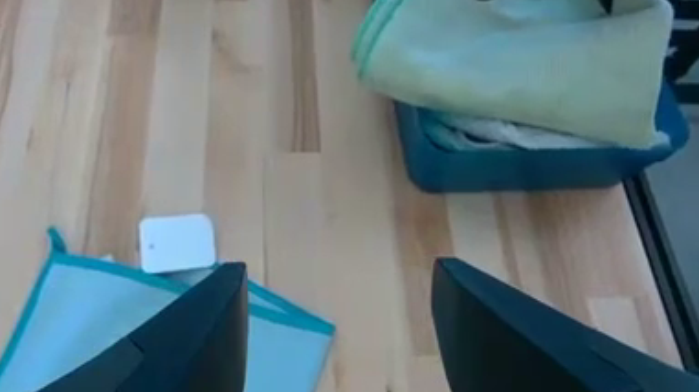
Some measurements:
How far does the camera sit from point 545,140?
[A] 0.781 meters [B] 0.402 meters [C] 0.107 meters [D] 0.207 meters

[B] 0.402 meters

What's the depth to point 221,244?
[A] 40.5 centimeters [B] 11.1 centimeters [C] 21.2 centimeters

[A] 40.5 centimeters

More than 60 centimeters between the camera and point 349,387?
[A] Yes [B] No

[B] No

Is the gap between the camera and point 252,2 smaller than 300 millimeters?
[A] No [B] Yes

[A] No

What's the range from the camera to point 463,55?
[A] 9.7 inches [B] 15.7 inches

[B] 15.7 inches

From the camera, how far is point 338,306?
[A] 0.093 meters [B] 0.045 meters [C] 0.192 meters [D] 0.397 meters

[D] 0.397 meters

